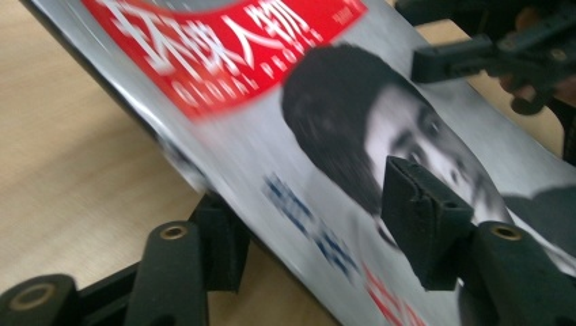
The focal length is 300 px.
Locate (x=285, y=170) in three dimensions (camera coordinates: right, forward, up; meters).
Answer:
(-0.001, 0.126, -0.003)

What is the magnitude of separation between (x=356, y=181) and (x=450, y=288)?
6.7 centimetres

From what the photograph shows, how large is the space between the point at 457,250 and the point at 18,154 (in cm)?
16.0

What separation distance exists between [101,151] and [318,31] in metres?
0.128

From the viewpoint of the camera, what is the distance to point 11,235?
106 mm

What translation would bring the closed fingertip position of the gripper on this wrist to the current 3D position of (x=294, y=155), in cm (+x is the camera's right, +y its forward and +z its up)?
(-0.7, 1.8, 1.1)

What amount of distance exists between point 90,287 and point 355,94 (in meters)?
0.140

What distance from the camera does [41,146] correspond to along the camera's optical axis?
4.83 inches

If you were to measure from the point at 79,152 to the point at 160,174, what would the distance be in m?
0.034

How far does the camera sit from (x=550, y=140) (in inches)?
12.27

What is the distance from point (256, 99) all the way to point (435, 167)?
102mm

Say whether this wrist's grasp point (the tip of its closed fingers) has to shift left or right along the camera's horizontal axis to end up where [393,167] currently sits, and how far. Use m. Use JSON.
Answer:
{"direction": "right", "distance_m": 0.023}

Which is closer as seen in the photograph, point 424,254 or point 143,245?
point 424,254

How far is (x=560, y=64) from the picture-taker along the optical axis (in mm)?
148

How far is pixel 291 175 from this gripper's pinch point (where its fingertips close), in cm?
1.5

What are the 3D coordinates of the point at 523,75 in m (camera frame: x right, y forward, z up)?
(0.130, 0.161, 0.048)

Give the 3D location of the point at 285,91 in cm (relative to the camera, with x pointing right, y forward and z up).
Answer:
(-0.1, 14.4, 3.5)

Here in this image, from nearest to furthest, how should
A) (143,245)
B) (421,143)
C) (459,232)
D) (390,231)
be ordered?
1. (459,232)
2. (390,231)
3. (143,245)
4. (421,143)

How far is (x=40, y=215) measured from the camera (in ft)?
0.368

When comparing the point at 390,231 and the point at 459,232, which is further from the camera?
the point at 390,231

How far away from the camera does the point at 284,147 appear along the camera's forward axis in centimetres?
13.1

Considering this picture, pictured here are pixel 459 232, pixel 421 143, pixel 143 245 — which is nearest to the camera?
pixel 459 232

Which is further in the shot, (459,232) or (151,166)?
(151,166)

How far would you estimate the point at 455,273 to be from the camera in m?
0.074

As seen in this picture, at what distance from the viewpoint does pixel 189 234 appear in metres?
0.067

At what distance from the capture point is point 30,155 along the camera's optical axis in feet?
0.392

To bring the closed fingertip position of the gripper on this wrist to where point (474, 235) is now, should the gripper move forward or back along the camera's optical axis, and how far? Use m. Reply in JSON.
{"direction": "back", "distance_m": 0.046}
